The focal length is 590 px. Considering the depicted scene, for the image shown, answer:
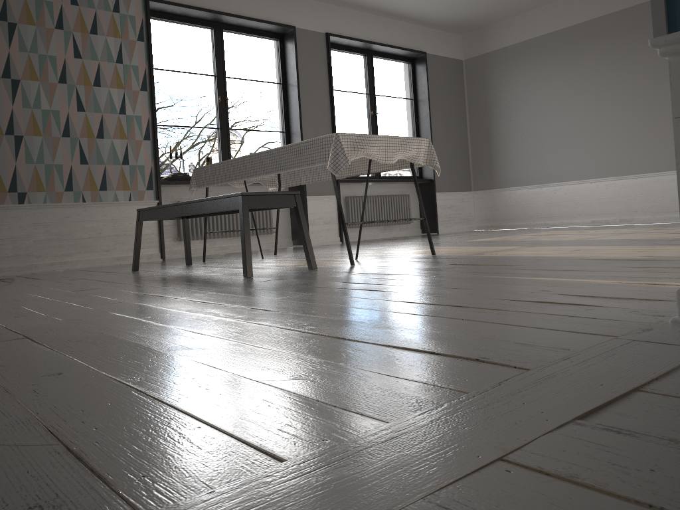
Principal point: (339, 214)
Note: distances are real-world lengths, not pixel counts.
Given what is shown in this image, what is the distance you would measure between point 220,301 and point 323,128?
5.24 meters

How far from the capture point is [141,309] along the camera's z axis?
81.1 inches

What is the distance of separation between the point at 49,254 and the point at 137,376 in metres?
4.64

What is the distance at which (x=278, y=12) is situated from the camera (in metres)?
6.88

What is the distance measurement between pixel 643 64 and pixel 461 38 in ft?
9.26

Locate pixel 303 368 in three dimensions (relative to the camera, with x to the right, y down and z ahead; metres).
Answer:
(-0.07, 0.28, 1.06)

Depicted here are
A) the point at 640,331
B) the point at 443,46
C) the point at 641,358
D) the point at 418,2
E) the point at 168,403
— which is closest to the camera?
the point at 168,403

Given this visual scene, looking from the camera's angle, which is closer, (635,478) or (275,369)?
(635,478)

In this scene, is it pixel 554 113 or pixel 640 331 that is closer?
pixel 640 331

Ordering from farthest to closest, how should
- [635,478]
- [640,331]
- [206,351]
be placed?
1. [206,351]
2. [640,331]
3. [635,478]

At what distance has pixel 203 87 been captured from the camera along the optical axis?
40.3 m

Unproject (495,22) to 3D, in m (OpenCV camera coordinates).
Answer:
(2.25, -2.78, 8.49)

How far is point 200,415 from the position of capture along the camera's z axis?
823 millimetres

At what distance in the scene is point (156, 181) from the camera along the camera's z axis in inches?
229

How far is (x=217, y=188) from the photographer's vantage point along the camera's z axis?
259 inches

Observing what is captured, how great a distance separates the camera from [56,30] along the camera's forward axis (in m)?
5.31

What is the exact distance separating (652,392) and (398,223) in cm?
744

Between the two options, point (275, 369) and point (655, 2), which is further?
point (655, 2)

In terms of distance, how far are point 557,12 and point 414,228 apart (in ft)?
11.4

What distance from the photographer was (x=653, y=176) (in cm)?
697

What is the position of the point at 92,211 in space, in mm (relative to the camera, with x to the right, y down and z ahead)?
(-2284, -31, 5426)

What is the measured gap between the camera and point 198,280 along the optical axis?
314 cm

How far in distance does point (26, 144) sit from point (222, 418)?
5087mm
